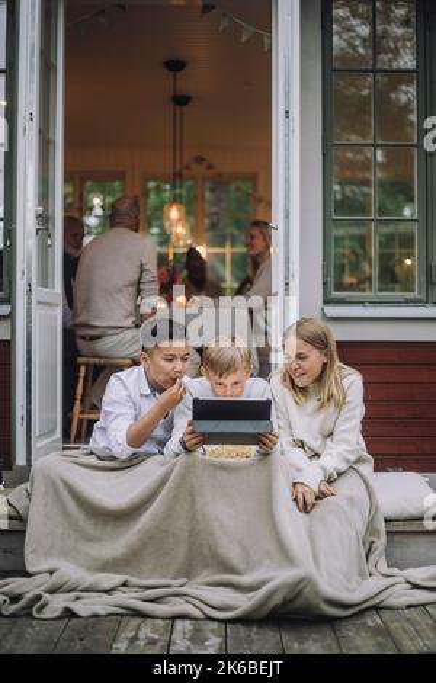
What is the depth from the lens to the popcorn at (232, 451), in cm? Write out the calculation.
Opposite edges: (204, 452), (255, 452)
True size across the view ≈ 18.2 cm
Size in the image = 255 - 204 = 51 px
Focal length ≈ 890 px
Distance from the camera = focal length · true size / size in the image = 890 · 18.2 / 51 = 317.6 cm
